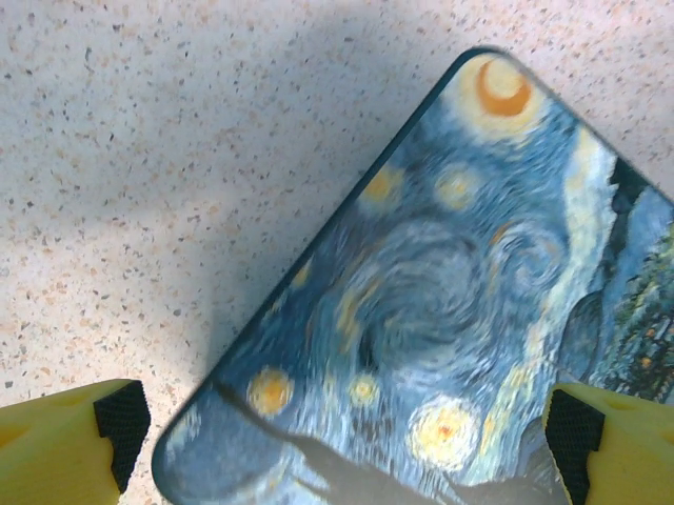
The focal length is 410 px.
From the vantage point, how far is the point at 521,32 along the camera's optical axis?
225mm

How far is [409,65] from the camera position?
21.3 centimetres

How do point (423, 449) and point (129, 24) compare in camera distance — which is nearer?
point (423, 449)

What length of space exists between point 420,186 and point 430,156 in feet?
0.03

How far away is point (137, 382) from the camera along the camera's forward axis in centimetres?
9.2

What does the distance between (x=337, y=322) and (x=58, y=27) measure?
0.622ft

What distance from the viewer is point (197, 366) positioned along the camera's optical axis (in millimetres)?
186

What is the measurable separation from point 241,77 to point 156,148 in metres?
0.05

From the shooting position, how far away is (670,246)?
142 millimetres

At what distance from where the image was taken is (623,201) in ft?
0.46

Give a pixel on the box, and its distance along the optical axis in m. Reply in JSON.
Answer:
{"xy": [442, 295], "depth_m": 0.128}

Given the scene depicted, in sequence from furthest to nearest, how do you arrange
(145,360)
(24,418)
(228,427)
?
(145,360)
(228,427)
(24,418)

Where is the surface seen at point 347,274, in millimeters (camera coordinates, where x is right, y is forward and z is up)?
(3, 124, -7)

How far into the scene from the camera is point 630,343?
0.14 metres

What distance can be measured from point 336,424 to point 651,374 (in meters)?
0.11

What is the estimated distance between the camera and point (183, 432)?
114mm

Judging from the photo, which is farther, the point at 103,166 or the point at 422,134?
the point at 103,166

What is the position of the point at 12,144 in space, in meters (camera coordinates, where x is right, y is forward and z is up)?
(-0.144, 0.180, 0.048)
